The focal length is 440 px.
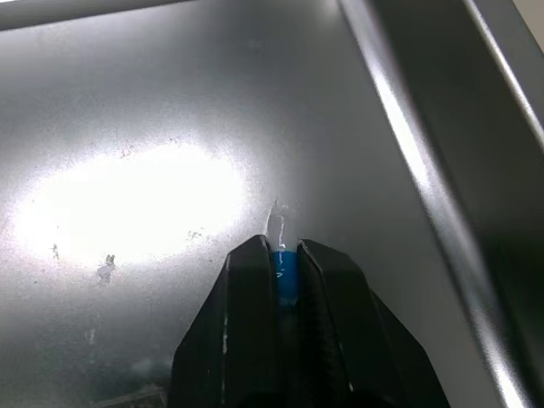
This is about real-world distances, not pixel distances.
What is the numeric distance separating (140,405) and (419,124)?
0.10 m

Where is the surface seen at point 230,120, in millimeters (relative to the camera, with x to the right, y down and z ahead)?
(-12, -23, 118)

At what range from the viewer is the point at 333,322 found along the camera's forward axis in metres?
0.07

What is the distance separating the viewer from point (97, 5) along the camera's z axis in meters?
0.13

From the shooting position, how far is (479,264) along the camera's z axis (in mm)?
108

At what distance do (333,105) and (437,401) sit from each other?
0.277 feet

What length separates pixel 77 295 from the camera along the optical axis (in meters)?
0.10

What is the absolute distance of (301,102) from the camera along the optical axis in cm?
12.3

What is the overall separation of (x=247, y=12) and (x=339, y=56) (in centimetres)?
3.1

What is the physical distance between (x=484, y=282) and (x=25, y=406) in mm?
107

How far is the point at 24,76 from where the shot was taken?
0.384 ft

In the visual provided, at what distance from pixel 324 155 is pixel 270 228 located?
25 mm

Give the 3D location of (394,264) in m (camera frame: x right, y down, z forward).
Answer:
(0.030, 0.015, 0.108)

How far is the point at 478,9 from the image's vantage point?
0.11 metres

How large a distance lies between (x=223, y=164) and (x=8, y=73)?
6.6 cm

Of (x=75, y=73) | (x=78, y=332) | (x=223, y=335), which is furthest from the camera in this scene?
(x=75, y=73)

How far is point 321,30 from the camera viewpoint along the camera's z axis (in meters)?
0.13

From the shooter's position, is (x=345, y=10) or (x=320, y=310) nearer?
(x=320, y=310)

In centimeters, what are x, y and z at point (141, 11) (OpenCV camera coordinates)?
(-3.9, -5.8, 12.9)

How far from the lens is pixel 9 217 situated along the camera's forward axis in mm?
102

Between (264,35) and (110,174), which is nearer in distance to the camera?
(110,174)

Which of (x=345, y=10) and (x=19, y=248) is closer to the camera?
(x=19, y=248)

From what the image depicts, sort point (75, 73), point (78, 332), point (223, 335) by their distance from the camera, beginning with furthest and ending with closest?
point (75, 73) → point (78, 332) → point (223, 335)
